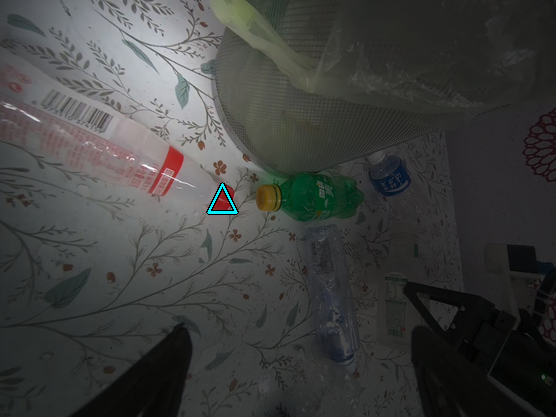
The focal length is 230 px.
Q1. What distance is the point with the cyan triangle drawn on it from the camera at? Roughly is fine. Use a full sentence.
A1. The z-distance from the camera to the point with the cyan triangle drawn on it is 250 millimeters.

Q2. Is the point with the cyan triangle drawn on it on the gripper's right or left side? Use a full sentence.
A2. In the photo, the point with the cyan triangle drawn on it is found to the left of the gripper.

